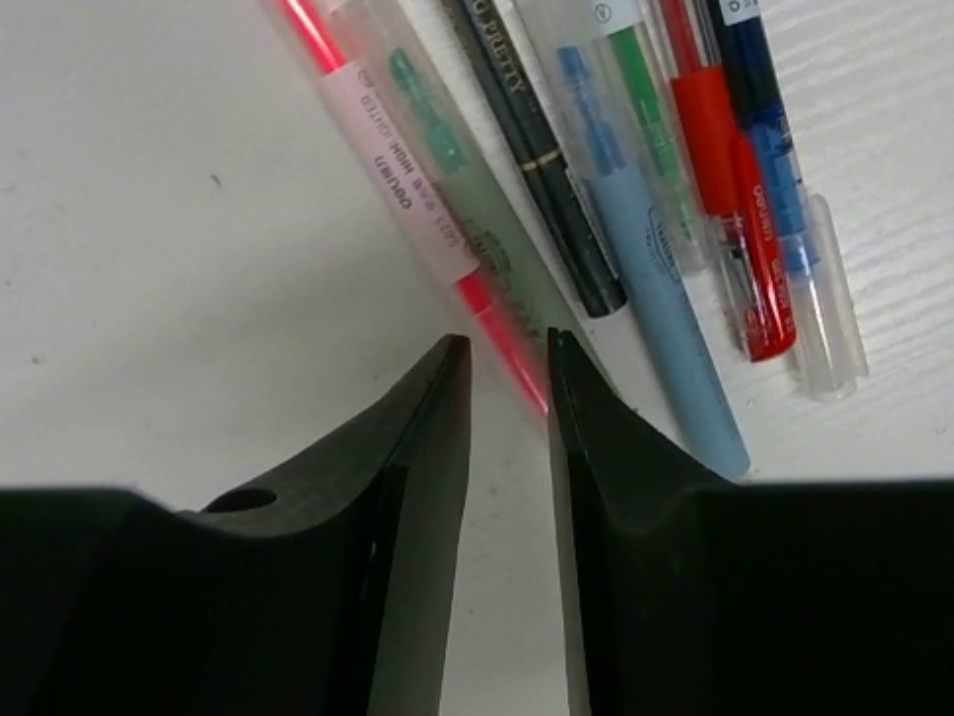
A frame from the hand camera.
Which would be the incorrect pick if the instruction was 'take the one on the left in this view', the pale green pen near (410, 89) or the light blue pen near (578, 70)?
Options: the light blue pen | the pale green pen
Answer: the light blue pen
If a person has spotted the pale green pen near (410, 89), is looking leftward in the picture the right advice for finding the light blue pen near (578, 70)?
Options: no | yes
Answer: no
